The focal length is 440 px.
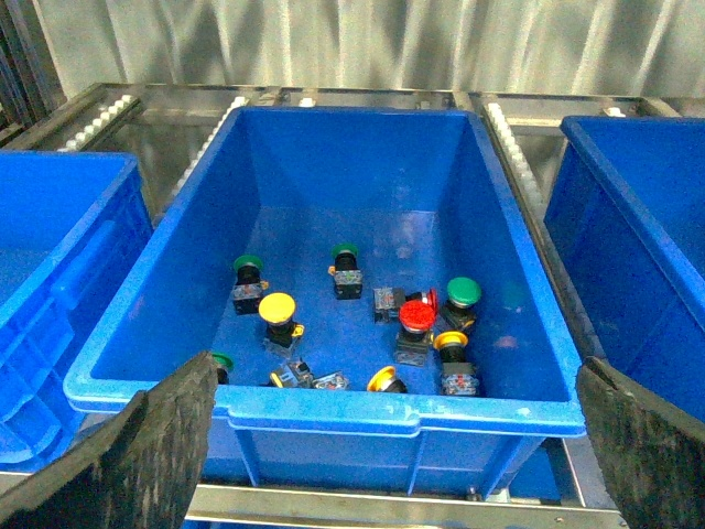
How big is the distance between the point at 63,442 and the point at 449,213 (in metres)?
0.57

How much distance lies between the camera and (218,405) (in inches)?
11.40

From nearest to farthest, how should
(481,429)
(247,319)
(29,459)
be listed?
(481,429) < (29,459) < (247,319)

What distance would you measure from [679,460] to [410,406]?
0.22m

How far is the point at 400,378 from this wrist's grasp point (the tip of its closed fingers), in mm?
404

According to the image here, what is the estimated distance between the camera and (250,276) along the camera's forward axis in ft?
1.96

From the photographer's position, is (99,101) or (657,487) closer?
(657,487)

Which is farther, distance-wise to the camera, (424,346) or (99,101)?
(99,101)

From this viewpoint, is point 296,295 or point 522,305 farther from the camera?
point 296,295

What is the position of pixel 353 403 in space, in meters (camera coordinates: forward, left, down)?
(0.287, -0.001, 0.087)

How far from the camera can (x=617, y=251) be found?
491 millimetres

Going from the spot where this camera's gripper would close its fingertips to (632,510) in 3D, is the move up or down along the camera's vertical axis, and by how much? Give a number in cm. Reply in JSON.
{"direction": "down", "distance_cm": 2.6}

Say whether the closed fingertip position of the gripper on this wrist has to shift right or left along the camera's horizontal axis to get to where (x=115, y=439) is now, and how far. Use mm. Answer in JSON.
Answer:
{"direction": "left", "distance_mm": 48}

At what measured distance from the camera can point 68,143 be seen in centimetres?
88.8

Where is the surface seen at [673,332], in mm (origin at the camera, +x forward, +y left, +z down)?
(390, -288, 55)

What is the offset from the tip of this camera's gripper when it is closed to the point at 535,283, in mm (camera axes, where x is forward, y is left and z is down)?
(274, -149, -11)

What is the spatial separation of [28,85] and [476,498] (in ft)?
3.85

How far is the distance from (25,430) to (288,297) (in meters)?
0.27

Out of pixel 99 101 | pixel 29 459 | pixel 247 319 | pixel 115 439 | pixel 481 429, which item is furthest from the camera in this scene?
pixel 99 101

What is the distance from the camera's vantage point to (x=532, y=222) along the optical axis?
2.099 ft

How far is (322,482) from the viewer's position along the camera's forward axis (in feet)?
1.32

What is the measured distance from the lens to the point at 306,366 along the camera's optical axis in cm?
49.4

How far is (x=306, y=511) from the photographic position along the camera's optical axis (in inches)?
14.54

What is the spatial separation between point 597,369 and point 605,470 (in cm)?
2.1

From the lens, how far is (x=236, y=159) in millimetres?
626

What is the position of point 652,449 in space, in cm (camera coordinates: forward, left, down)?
(7.9, -5.4, 3.2)

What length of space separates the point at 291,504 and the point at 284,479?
0.03 meters
